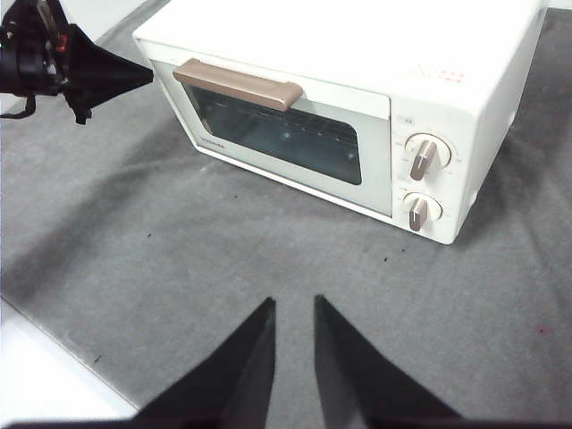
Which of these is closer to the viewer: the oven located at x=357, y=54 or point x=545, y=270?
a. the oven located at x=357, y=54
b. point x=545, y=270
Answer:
a
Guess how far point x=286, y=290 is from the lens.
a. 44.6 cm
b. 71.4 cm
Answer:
a
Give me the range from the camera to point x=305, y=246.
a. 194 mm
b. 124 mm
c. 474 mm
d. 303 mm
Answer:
c
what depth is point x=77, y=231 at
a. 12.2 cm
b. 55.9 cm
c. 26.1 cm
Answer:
b
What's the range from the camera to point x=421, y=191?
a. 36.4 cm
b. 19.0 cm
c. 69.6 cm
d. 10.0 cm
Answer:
a
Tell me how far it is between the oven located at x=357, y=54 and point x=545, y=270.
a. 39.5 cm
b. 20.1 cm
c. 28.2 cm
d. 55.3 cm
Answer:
c
